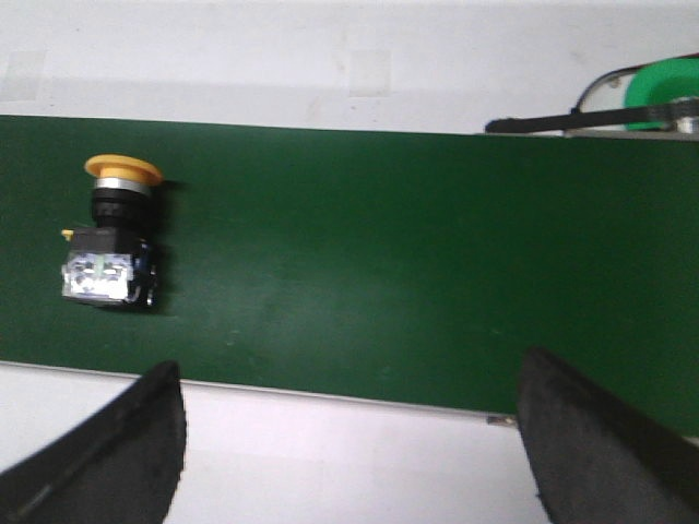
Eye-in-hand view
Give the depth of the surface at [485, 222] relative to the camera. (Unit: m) 0.290 m
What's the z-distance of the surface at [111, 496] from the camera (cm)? 8.1 cm
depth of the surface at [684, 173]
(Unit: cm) 28.8 cm
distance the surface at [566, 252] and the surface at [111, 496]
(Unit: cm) 25.2 cm
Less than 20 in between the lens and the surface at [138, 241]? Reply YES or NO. YES
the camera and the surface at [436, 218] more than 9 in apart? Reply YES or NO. YES
